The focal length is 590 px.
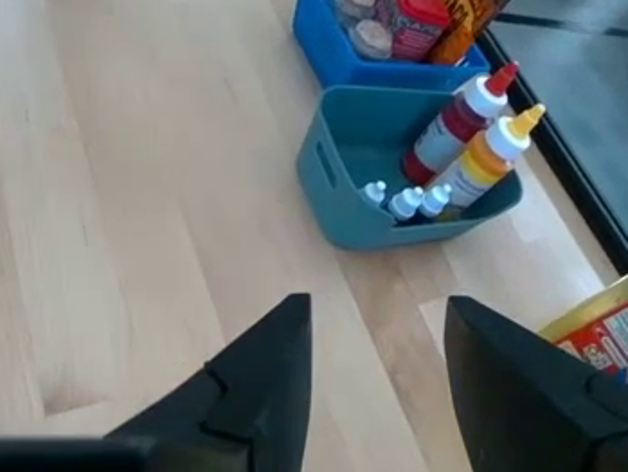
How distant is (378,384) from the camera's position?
354mm

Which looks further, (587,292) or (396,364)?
(587,292)

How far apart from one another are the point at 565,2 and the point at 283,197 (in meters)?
3.363

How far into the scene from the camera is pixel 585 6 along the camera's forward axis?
3.287 metres

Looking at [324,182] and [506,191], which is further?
[506,191]

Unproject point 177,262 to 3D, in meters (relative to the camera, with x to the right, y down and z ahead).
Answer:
(-0.078, 0.015, 0.339)

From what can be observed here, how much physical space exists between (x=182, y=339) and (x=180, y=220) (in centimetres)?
7.6

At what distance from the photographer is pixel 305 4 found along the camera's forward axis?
47.5cm

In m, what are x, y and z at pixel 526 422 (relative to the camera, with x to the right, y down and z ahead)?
(0.027, 0.023, 0.073)

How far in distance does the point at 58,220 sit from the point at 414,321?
228mm

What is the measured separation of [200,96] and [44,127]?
110 mm

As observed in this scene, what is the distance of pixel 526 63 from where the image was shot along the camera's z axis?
8.475 feet

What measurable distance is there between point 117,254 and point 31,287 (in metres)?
0.047

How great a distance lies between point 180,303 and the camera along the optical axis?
0.326m

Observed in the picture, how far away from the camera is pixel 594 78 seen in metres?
2.818

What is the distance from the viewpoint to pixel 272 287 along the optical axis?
1.173ft

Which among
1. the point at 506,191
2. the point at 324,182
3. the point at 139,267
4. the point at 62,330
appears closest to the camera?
the point at 62,330

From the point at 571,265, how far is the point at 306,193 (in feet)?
0.834

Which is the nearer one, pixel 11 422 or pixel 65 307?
pixel 11 422

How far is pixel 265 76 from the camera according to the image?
45.7cm

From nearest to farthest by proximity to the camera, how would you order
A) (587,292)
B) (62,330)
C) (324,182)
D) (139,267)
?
(62,330), (139,267), (324,182), (587,292)

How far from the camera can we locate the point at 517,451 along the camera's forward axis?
0.249ft

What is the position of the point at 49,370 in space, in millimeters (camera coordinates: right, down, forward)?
(-125, 63, 280)
